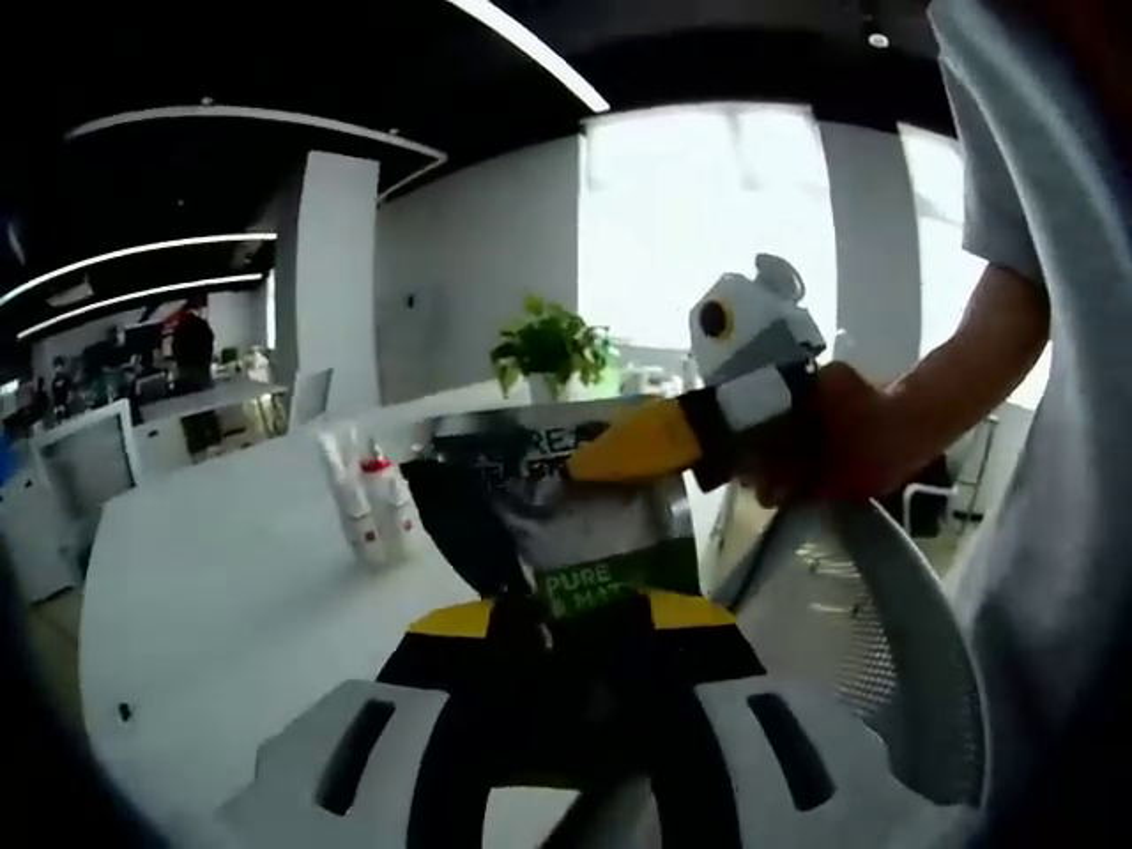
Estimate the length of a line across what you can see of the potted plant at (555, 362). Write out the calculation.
Actual span ≈ 33.2 cm
Endpoints: (502, 334), (594, 382)
Span in pixels = √((594 - 502)² + (382 - 334)²) = 104 px
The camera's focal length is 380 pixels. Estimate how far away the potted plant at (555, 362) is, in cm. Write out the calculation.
Distance = focal length · actual span / span in pixels = 380 · 33.2 / 104 = 121.3 cm
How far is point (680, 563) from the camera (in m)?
0.121
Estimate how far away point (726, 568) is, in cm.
41.7
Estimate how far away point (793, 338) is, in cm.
17.1
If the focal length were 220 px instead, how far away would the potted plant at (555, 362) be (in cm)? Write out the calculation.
Distance = focal length · actual span / span in pixels = 220 · 33.2 / 104 = 70.2 cm
